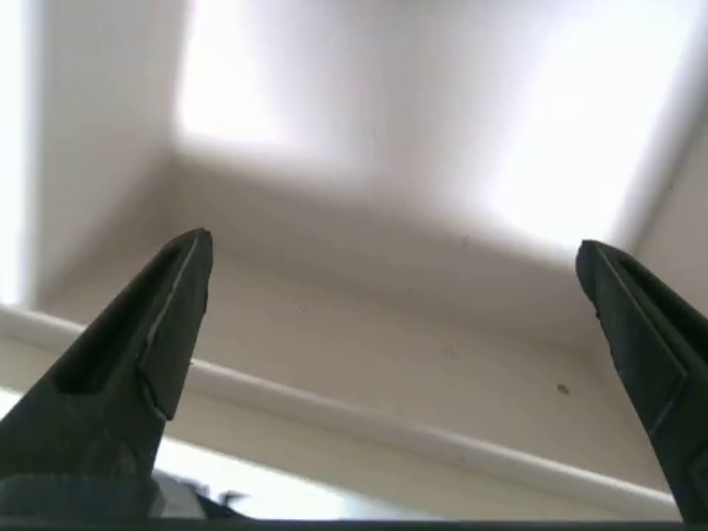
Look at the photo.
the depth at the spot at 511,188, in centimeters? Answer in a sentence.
In camera coordinates, the spot at 511,188 has a depth of 30.9 cm.

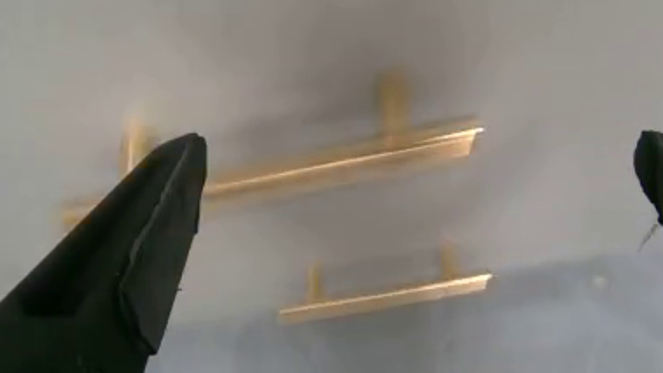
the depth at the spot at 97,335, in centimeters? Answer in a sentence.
In camera coordinates, the spot at 97,335 has a depth of 7.8 cm.

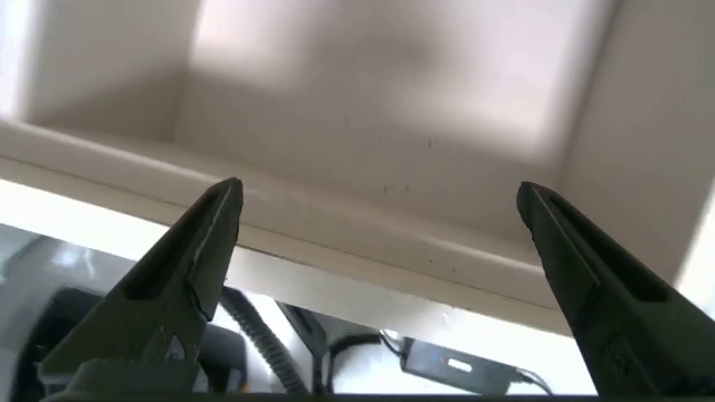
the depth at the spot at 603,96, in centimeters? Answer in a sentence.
In camera coordinates, the spot at 603,96 has a depth of 26.0 cm.

